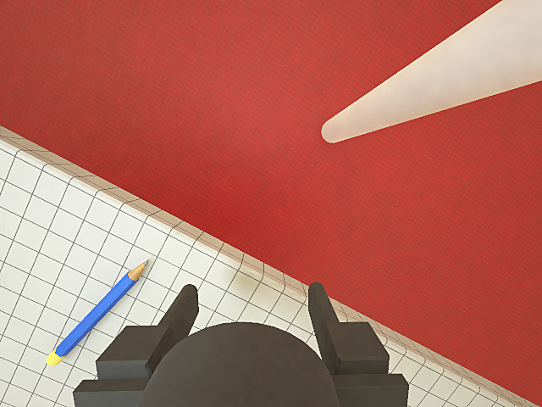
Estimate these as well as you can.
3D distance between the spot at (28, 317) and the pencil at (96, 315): 0.065m.
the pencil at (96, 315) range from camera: 0.194m.
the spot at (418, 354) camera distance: 0.224m.
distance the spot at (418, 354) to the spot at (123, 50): 1.181m.
